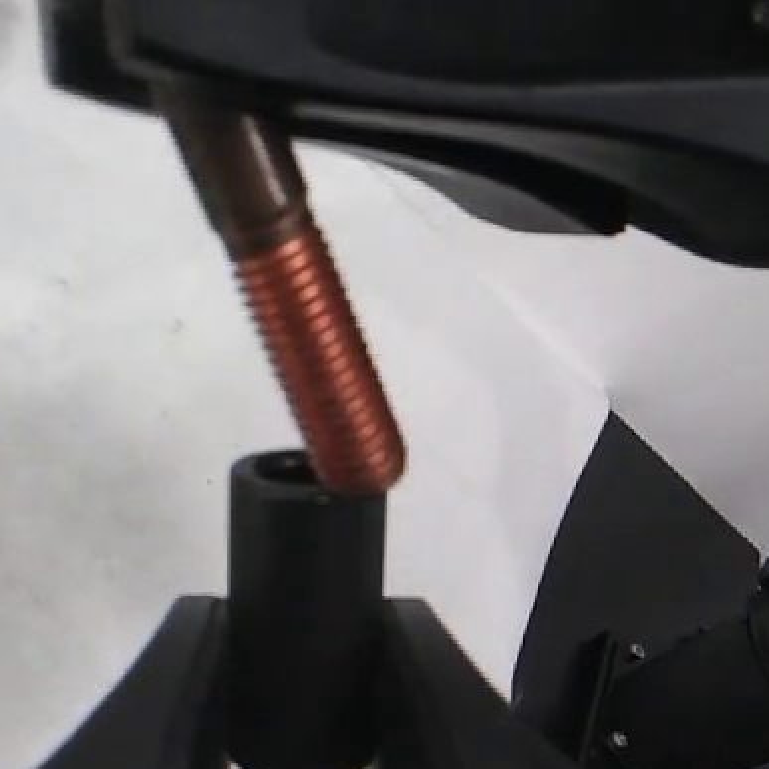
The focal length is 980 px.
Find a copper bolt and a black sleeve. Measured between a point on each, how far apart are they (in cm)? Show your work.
Copper bolt: pixel (307, 346), depth ≈ 8.9 cm
Black sleeve: pixel (305, 624), depth ≈ 10.3 cm
Difference across the image ≈ 2.9 cm
Depth difference = 10.3 − 8.9 = 1.4 cm
Total distance = √(difference across the image² + depth difference²) = √(2.9² + 1.4²) = 3.2 cm
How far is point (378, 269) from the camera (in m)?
0.67
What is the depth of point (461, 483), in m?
0.57
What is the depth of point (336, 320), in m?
0.09
